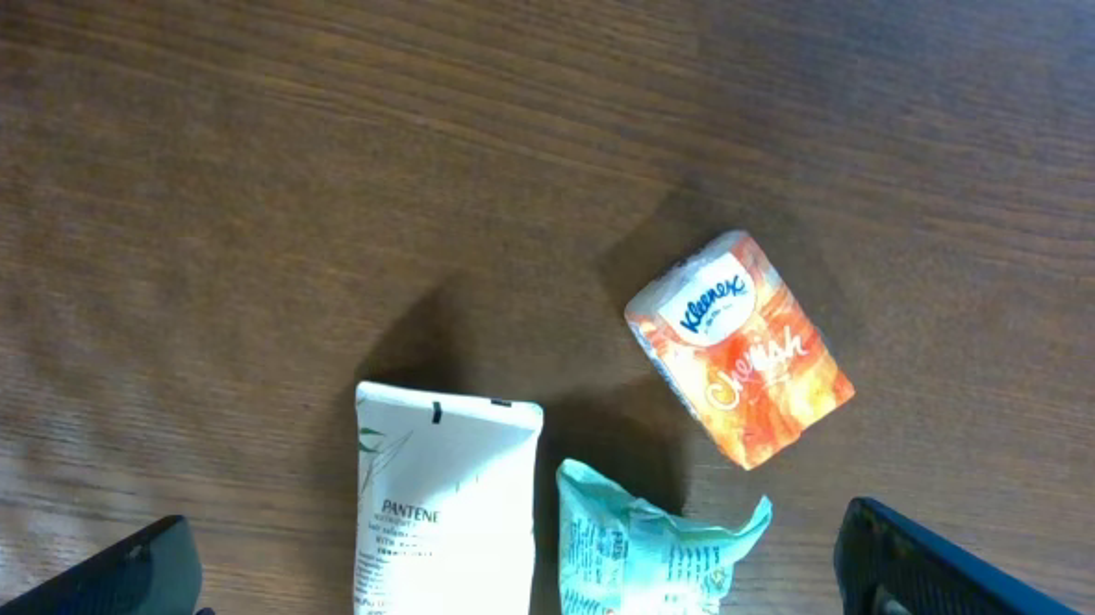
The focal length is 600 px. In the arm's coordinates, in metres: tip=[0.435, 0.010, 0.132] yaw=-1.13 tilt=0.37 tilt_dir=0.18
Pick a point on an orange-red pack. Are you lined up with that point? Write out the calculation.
Orange-red pack: pixel (727, 334)
Going straight down, the gripper lands at: (467, 402)
Offset right in the image ≈ 0.093 m
Offset up in the image ≈ 0.024 m
Image right, in the arm's axes = (cos(yaw), sin(yaw)) = (cos(-1.13), sin(-1.13)) = (0.427, -0.904)
Image up, in the arm's axes = (-sin(yaw), cos(yaw)) = (0.904, 0.427)
Move = offset right * image right + offset up * image up = 0.093 * (0.427, -0.904) + 0.024 * (0.904, 0.427) = (0.061, -0.074) m
Target = tip + move = (0.435, 0.010) + (0.061, -0.074) = (0.496, -0.064) m
Length of the move = sqrt(0.061^2 + (-0.074)^2) = 0.096 m
Lined up (within 0.02 m)? 0.096 >= 0.02, so no
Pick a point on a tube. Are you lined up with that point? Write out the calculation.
Tube: pixel (447, 445)
Going straight down, the gripper lands at: (467, 402)
Offset right in the image ≈ -0.007 m
Offset up in the image ≈ -0.014 m
Image right, in the arm's axes = (cos(yaw), sin(yaw)) = (cos(-1.13), sin(-1.13)) = (0.427, -0.904)
Image up, in the arm's axes = (-sin(yaw), cos(yaw)) = (0.904, 0.427)
Move = offset right * image right + offset up * image up = -0.007 * (0.427, -0.904) + (-0.014) * (0.904, 0.427) = (-0.016, 0.000) m
Target = tip + move = (0.435, 0.010) + (-0.016, 0.000) = (0.419, 0.010) m
Length of the move = sqrt((-0.016)^2 + 0.000^2) = 0.016 m
Lined up (within 0.02 m)? 0.016 < 0.02, so yes
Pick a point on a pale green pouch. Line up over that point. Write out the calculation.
Pale green pouch: pixel (647, 562)
Going straight down, the gripper lands at: (467, 402)
Offset right in the image ≈ 0.060 m
Offset up in the image ≈ -0.053 m
Image right, in the arm's axes = (cos(yaw), sin(yaw)) = (cos(-1.13), sin(-1.13)) = (0.427, -0.904)
Image up, in the arm's axes = (-sin(yaw), cos(yaw)) = (0.904, 0.427)
Move = offset right * image right + offset up * image up = 0.060 * (0.427, -0.904) + (-0.053) * (0.904, 0.427) = (-0.022, -0.077) m
Target = tip + move = (0.435, 0.010) + (-0.022, -0.077) = (0.413, -0.067) m
Length of the move = sqrt((-0.022)^2 + (-0.077)^2) = 0.080 m
Lined up before the move (within 0.02 m)? 0.080 >= 0.02, so no
